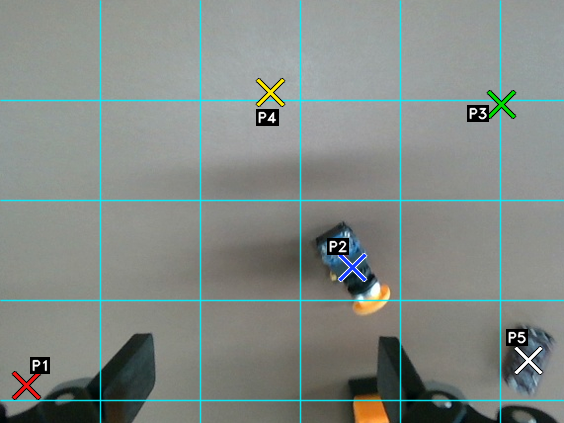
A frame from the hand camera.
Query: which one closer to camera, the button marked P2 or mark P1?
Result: the button marked P2
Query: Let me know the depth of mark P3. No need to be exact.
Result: 34 cm
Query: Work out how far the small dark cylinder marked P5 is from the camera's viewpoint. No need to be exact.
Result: 37 cm
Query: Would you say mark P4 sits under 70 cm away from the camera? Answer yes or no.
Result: yes
